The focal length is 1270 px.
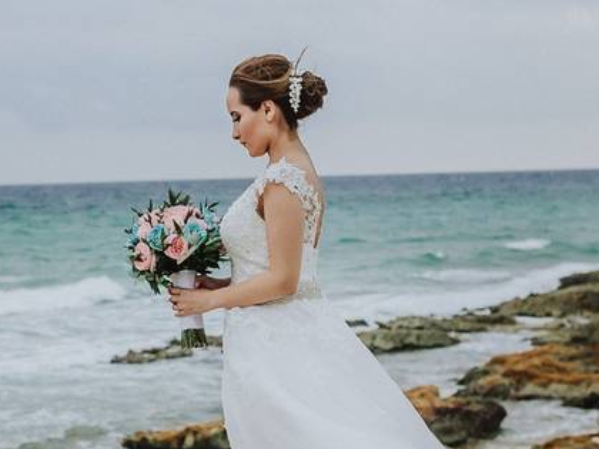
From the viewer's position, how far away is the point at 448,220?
66.7 metres

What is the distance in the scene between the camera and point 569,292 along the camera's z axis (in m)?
29.9

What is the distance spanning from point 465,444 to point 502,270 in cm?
2668

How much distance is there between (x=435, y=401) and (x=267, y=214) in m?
12.5

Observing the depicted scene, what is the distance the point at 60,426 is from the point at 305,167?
516 inches

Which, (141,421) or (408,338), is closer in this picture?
(141,421)

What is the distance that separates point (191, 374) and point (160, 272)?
55.1ft

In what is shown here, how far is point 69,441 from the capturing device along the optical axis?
16278 mm

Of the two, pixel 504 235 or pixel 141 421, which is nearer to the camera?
pixel 141 421

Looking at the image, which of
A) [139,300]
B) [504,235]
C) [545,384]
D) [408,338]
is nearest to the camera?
[545,384]

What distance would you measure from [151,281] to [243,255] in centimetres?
36

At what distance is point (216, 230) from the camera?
475 cm

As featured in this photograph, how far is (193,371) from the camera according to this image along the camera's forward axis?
71.0 ft

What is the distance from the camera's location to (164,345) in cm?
2421

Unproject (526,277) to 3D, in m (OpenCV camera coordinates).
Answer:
(6.89, 1.61, 38.76)

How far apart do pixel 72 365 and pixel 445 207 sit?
58804 mm

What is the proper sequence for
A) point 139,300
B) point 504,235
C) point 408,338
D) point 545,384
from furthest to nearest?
point 504,235, point 139,300, point 408,338, point 545,384

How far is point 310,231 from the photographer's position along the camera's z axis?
15.4ft

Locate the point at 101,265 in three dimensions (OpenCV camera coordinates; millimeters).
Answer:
(-6672, 1396, 42810)

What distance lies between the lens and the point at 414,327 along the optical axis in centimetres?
2552

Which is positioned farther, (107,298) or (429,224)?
(429,224)

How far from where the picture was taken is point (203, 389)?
1988 centimetres

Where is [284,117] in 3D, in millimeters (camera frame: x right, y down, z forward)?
(-56, -391, 4713)
